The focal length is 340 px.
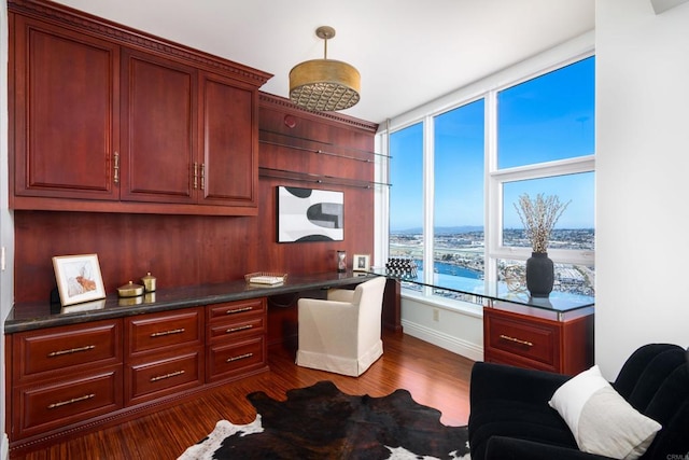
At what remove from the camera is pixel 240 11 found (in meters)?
2.18

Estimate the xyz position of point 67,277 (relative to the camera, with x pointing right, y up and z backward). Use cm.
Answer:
(-180, -31, -223)

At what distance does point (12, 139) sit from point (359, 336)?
2.65 meters

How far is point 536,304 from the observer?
2125mm

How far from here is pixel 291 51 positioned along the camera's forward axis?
8.82 feet

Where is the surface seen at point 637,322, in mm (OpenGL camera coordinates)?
(1488, -470, -1743)

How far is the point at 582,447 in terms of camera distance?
1.17 m

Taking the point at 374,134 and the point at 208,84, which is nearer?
the point at 208,84

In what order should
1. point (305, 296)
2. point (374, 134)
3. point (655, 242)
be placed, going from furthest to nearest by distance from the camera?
point (374, 134) > point (305, 296) > point (655, 242)

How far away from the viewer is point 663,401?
110 cm

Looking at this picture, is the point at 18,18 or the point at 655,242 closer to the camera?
the point at 655,242

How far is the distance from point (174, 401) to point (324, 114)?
123 inches

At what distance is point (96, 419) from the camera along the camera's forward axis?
2123mm

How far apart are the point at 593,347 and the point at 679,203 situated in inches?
41.1

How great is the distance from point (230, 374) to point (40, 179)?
6.07 feet

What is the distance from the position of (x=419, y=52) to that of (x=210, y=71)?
5.47ft

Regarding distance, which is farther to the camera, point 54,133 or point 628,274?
point 54,133

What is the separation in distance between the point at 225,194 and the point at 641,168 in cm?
273

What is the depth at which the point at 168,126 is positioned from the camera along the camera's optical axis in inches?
101

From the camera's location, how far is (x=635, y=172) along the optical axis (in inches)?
68.9

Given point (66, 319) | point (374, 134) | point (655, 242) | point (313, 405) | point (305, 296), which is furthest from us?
point (374, 134)

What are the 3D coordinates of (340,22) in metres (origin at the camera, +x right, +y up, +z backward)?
(-0.03, 1.38, -2.28)

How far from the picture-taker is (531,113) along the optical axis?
9.75ft
